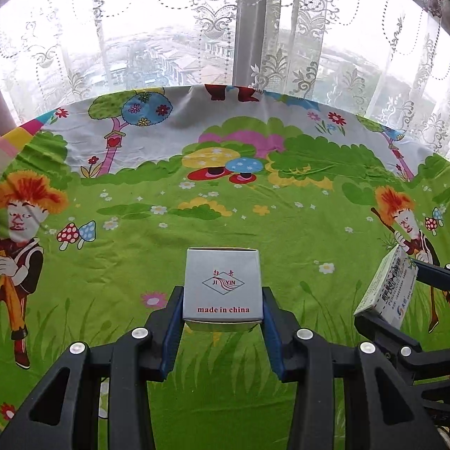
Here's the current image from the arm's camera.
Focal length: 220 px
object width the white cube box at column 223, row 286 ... 3.9 cm
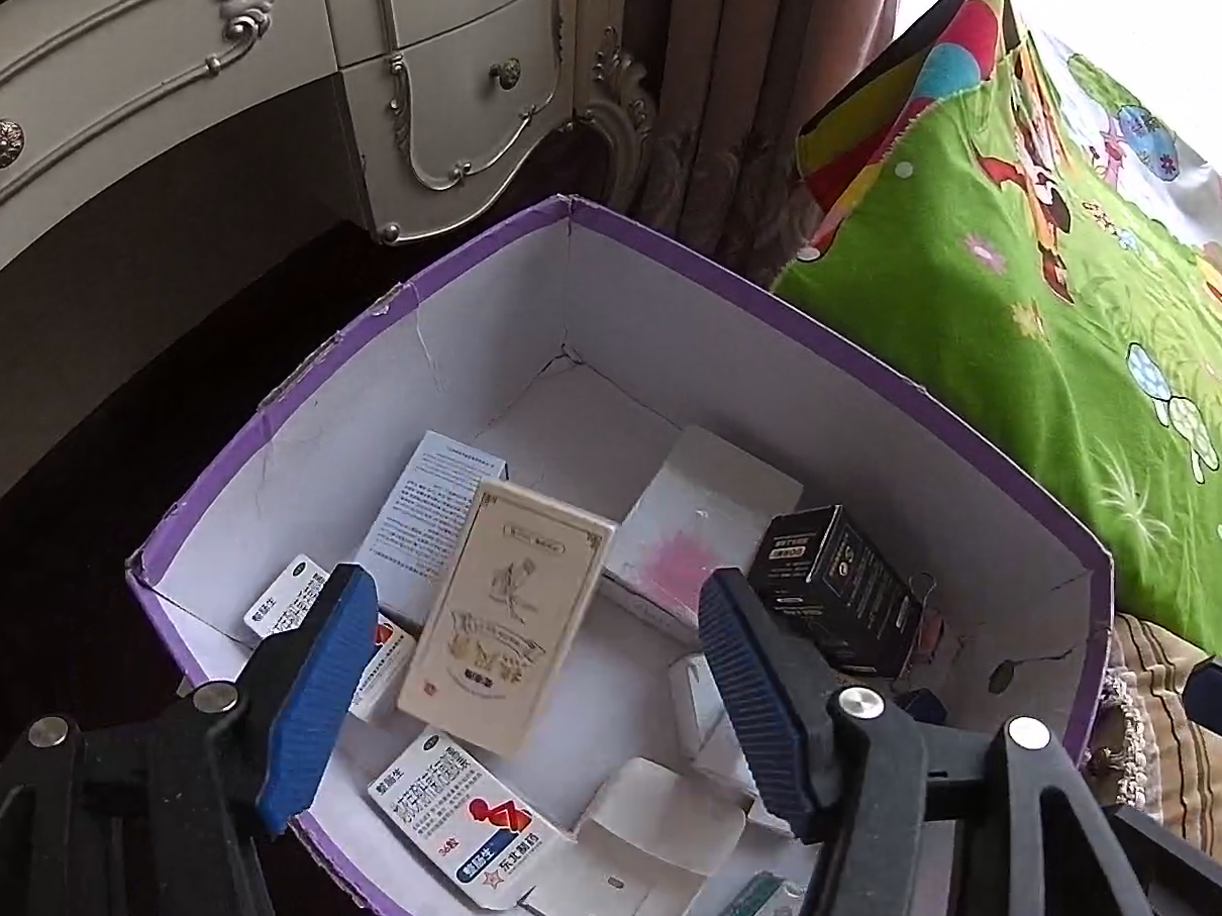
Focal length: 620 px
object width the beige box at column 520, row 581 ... 5.3 cm
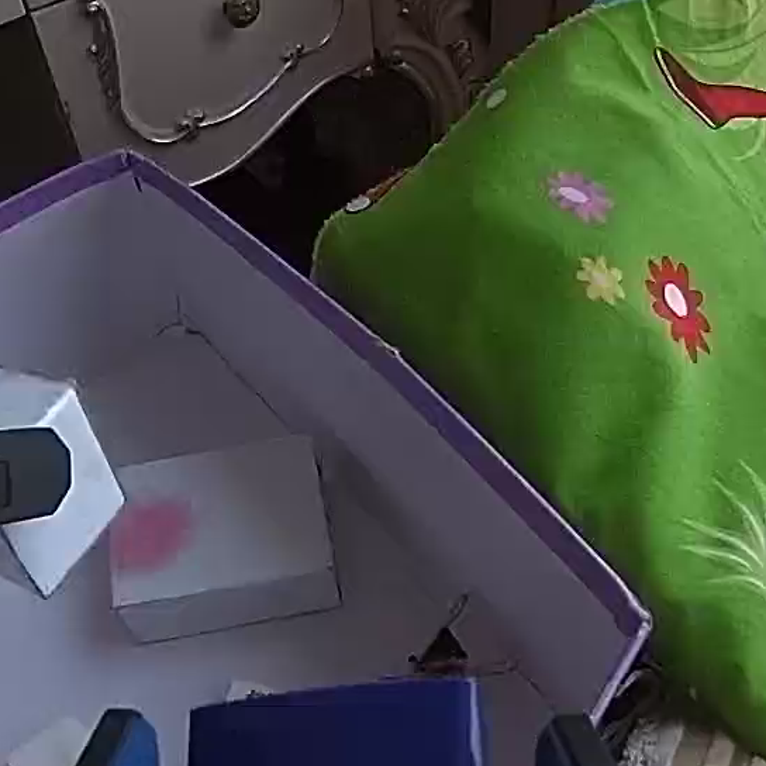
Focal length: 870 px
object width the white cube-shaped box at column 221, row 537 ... 8.8 cm
